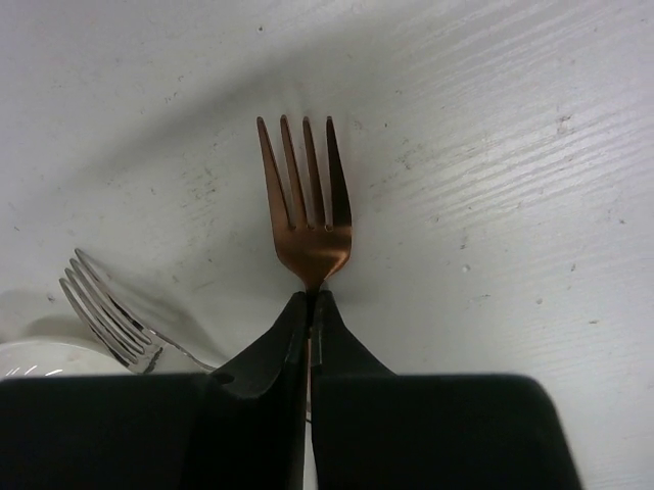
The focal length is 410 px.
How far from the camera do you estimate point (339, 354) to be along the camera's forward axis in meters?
0.087

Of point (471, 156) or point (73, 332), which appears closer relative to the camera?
point (471, 156)

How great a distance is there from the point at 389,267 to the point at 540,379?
81 millimetres

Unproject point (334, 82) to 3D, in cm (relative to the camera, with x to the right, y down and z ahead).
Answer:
(0.2, -4.6, 11.1)

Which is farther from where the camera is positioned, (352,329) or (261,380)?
(352,329)

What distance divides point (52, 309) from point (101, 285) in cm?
3.1

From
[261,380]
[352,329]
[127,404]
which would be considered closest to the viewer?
[127,404]

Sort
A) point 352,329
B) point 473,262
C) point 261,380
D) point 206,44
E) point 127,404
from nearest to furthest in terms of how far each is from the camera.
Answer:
point 127,404, point 261,380, point 206,44, point 473,262, point 352,329

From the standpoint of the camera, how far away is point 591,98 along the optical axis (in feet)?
0.348

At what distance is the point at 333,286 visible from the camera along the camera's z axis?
0.481 ft

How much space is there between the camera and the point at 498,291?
0.140 m

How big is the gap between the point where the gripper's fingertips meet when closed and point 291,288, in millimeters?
10

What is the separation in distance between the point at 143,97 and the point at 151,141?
0.013 meters

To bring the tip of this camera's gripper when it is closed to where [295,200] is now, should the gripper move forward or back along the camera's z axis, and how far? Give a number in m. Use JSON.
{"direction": "back", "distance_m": 0.020}

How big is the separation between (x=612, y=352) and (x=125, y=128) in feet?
0.615

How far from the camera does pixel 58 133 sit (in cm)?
12.8

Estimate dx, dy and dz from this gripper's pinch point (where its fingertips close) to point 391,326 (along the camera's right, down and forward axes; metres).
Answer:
(0.029, 0.011, 0.004)

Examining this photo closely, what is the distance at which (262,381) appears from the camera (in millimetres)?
71

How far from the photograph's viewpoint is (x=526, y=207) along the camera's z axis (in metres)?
0.124

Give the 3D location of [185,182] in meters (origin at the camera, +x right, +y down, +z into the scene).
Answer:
(-0.047, -0.022, 0.132)

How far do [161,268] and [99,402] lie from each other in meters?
0.127

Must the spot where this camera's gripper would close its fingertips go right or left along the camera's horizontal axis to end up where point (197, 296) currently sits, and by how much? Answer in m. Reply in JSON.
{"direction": "left", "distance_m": 0.046}

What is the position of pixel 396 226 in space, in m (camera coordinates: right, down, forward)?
(0.022, -0.007, 0.132)

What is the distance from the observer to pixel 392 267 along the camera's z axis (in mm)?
140

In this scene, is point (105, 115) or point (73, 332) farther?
point (73, 332)

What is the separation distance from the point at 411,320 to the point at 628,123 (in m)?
0.090

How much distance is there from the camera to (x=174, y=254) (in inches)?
5.80
